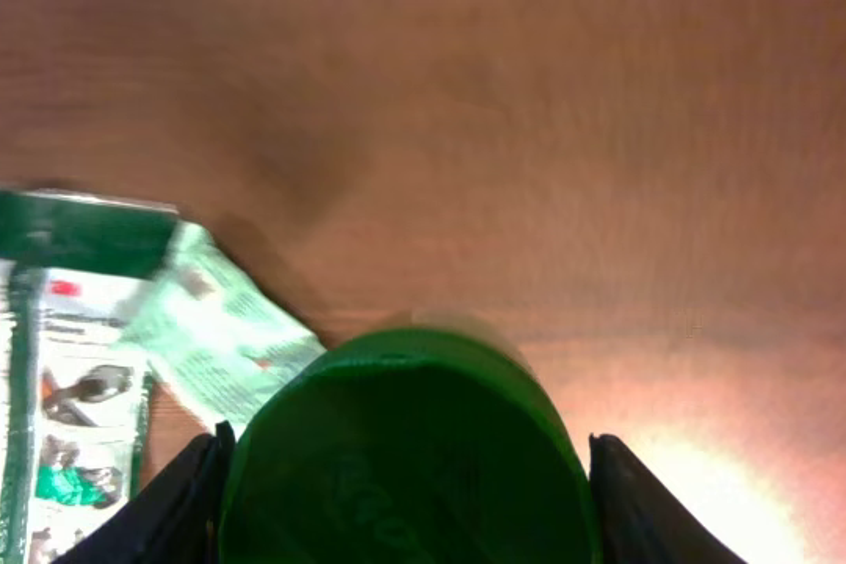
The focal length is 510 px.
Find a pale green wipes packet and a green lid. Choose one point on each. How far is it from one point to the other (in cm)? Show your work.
Pale green wipes packet: pixel (223, 342), depth: about 26.4 cm
Green lid: pixel (408, 464), depth: about 8.1 cm
Offset in the image plane: about 9.3 cm
Depth offset = 26.4 - 8.1 = 18.3 cm
Total distance = sqrt(offset in the image plane^2 + depth offset^2) = sqrt(9.3^2 + 18.3^2) = 20.5 cm
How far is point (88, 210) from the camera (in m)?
0.294
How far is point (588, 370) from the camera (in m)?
0.288
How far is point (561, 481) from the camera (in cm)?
7.9
